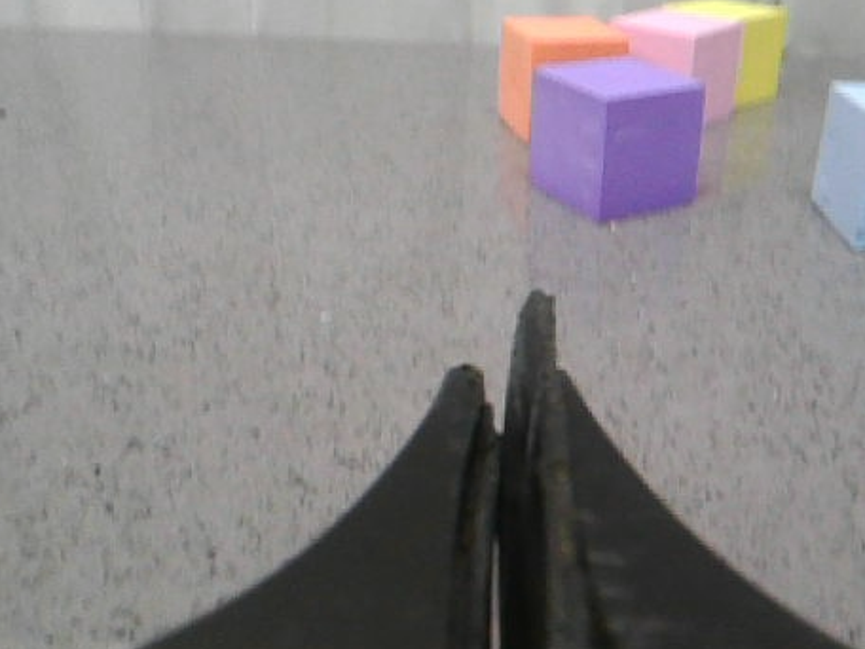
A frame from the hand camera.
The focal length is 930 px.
### What's the minimum gripper opening that fits around the purple cube at pixel (615,152)?
3.2in

